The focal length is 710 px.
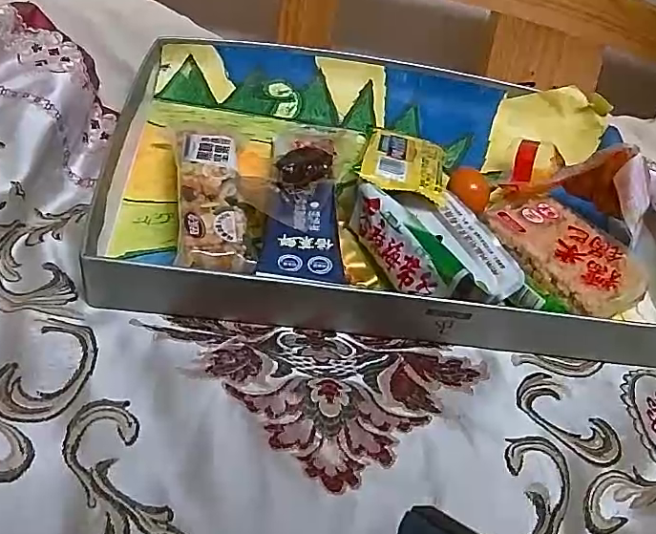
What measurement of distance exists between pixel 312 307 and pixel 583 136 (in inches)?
11.63

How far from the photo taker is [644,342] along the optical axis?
361 millimetres

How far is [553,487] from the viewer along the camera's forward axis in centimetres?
27.7

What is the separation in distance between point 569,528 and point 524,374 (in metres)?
0.099

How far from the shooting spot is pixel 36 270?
338mm

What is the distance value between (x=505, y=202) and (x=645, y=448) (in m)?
0.183

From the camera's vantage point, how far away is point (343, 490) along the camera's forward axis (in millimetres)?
257

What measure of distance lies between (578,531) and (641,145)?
0.394m

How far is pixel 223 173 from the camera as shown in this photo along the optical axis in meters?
0.382

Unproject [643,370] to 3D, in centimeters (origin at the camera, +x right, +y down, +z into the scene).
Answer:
(18.0, 5.2, 36.8)

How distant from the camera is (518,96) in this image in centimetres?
52.7

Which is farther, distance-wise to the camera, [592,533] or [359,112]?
[359,112]

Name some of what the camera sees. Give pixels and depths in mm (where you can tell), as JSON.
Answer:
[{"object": "red-and-green packet", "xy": [405, 250], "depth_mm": 362}, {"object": "clear nut bar", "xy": [214, 199]}, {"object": "rice cracker pack", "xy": [569, 250], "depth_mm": 401}, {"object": "dark blue packet", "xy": [301, 242], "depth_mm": 357}, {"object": "grey metal tray", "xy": [388, 324], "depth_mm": 346}]

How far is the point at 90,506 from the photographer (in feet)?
0.712

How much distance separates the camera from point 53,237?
0.364 metres

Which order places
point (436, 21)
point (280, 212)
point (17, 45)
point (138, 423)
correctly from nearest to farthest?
1. point (138, 423)
2. point (280, 212)
3. point (17, 45)
4. point (436, 21)

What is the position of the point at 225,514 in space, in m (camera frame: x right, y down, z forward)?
(-0.034, 0.086, 0.233)

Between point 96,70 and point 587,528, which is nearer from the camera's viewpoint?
point 587,528
